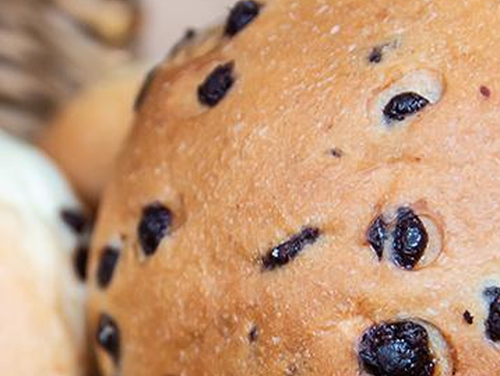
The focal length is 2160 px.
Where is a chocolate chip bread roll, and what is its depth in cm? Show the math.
Pixel: (94, 130)
Endpoints: (71, 183), (126, 64)
Apparent size = sqrt((126 - 71)^2 + (183 - 64)^2) = 131 px
Physical size ≈ 2.4 cm
Depth = focal length * physical size / apparent size = 2160 * 2.4 / 131 = 39.6 cm
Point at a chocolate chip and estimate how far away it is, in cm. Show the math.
Pixel: (397, 352)
Endpoints: (361, 340), (435, 365)
Apparent size = sqrt((435 - 361)^2 + (365 - 340)^2) = 78 px
Physical size ≈ 1.1 cm
Depth = focal length * physical size / apparent size = 2160 * 1.1 / 78 = 30.5 cm
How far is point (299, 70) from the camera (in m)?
0.313
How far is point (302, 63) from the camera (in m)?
0.314
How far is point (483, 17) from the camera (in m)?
0.310
